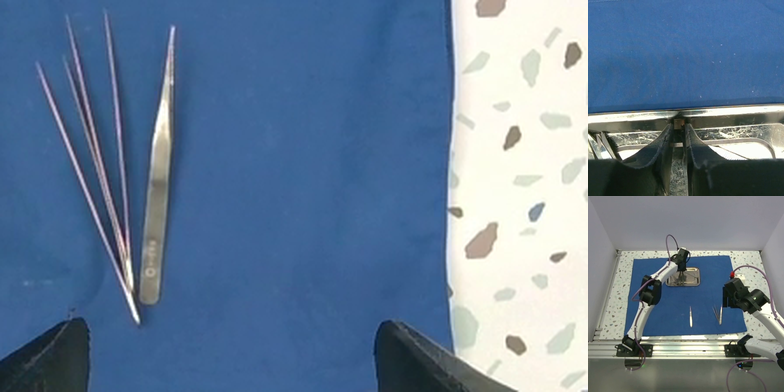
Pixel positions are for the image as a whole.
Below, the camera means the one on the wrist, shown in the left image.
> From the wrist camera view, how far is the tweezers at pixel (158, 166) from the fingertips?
7.4 in.
